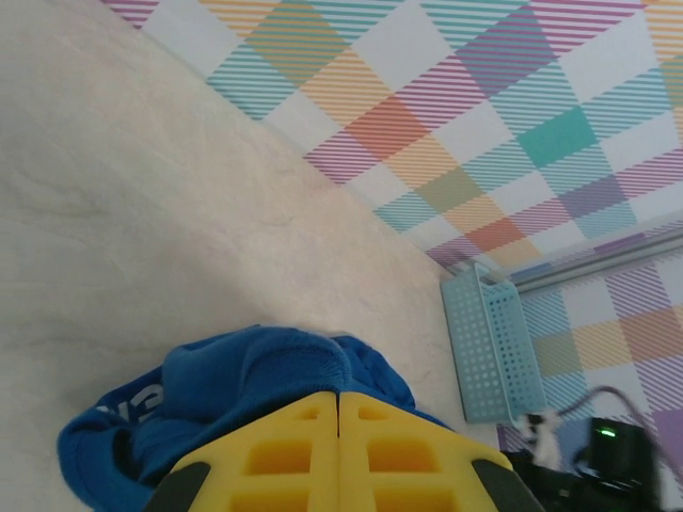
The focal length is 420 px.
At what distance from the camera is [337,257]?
60.9 cm

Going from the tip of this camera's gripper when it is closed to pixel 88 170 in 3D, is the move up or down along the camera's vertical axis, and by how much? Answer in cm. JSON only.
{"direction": "up", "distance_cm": 11.3}

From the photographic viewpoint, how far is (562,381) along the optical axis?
2.743 feet

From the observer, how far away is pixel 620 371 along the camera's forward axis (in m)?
0.779

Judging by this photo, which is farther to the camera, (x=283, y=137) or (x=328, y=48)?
(x=283, y=137)

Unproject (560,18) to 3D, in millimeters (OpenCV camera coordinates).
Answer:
(247, -262, 454)

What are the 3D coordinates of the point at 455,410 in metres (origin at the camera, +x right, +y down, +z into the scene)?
(0.205, 0.262, 0.715)

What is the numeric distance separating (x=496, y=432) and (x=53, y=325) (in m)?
0.779

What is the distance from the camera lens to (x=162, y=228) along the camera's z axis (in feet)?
1.340

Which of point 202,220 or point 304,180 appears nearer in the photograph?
point 202,220

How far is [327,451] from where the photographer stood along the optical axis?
66 millimetres

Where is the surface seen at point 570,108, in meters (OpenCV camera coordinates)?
(0.313, -0.199, 0.553)

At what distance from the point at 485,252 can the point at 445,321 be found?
17.5cm

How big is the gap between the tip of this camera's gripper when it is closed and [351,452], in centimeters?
2.8

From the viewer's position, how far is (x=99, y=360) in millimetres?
327

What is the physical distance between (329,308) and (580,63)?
43.1cm

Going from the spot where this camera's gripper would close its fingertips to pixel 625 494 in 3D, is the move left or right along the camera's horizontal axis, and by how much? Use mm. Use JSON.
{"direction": "right", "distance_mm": 309}

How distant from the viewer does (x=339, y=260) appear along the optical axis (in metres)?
0.612

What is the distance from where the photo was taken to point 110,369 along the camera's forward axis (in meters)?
0.330

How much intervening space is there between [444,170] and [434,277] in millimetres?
250

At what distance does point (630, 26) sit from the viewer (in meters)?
0.459

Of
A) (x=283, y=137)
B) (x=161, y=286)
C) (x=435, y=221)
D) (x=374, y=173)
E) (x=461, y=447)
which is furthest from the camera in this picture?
(x=435, y=221)

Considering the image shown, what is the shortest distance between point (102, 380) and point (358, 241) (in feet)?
1.383

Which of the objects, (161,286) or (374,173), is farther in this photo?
(374,173)

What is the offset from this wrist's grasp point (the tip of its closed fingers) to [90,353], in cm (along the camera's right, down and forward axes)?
(-19.2, 4.0, 23.0)

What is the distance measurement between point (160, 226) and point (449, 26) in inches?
14.94

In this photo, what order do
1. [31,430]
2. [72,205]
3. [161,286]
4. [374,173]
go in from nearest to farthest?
1. [31,430]
2. [72,205]
3. [161,286]
4. [374,173]
